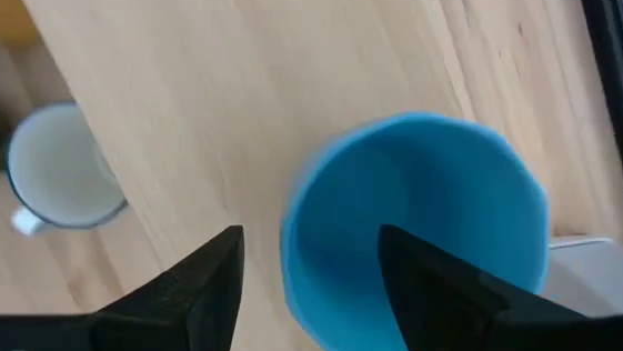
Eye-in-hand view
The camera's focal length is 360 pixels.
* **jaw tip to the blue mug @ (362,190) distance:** 0.086 m
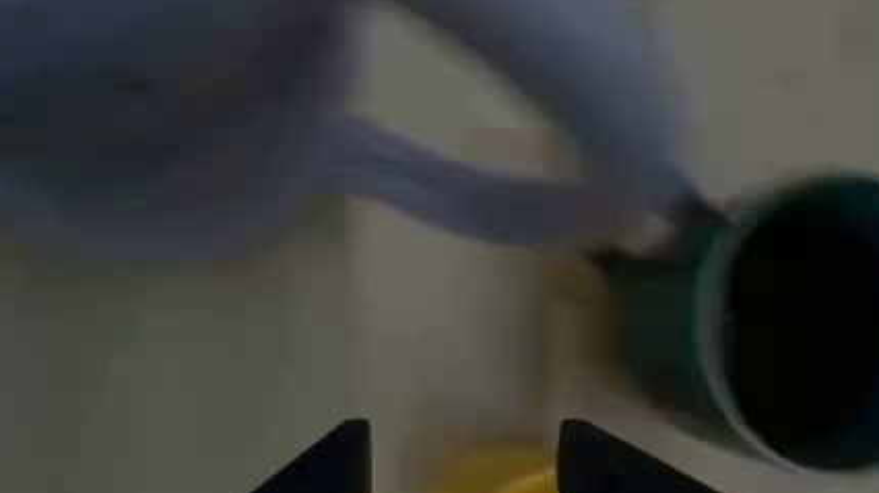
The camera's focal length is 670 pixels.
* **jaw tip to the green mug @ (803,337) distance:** 0.227 m
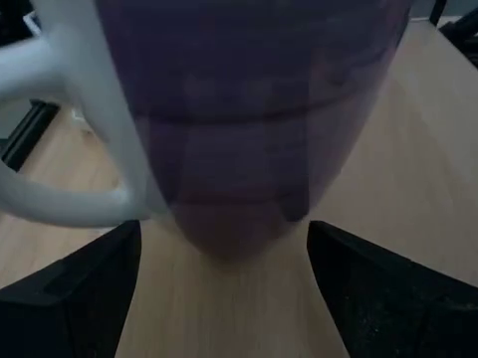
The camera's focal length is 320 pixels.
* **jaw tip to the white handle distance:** 0.078 m
